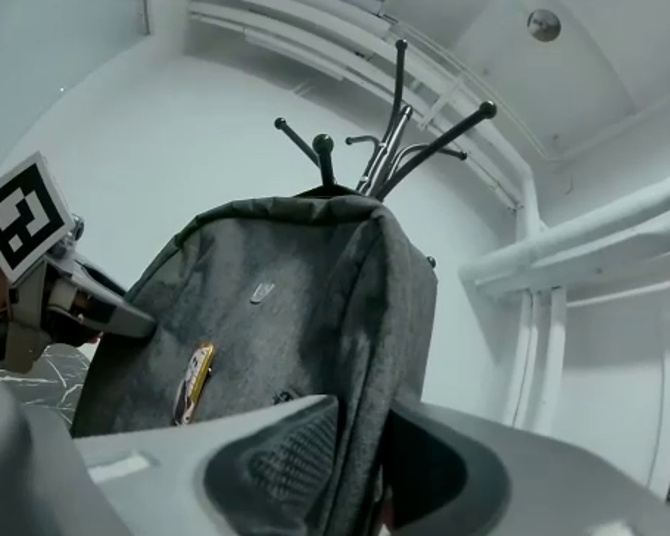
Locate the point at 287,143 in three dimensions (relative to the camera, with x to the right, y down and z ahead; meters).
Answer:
(-0.277, -0.706, 1.189)

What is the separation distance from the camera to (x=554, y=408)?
631 mm

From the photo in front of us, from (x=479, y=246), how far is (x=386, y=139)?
1.425 metres

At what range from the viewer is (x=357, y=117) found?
1415mm

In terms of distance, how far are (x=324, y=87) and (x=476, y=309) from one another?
1.912 metres

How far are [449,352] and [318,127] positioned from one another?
1.579m

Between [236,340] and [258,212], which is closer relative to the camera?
[236,340]

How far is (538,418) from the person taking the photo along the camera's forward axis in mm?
653

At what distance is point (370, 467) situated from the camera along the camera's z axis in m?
0.078

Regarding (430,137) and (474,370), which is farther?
(430,137)

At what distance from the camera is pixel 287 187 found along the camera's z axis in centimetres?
110.9

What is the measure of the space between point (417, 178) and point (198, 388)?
158.7cm

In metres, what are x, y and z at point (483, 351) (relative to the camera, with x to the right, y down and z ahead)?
(0.959, 0.535, 1.188)

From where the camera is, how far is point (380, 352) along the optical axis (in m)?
0.101

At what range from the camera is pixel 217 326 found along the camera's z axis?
0.182m

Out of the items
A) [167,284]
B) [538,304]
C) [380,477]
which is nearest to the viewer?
[380,477]

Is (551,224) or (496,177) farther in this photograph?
(496,177)

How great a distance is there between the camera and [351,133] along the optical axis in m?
1.350

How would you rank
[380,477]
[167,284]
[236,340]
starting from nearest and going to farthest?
1. [380,477]
2. [236,340]
3. [167,284]

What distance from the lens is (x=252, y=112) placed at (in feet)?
3.895

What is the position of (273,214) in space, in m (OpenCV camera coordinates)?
(-0.064, -0.055, 0.225)

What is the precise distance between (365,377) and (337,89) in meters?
1.959

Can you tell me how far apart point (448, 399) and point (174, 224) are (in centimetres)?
164.8
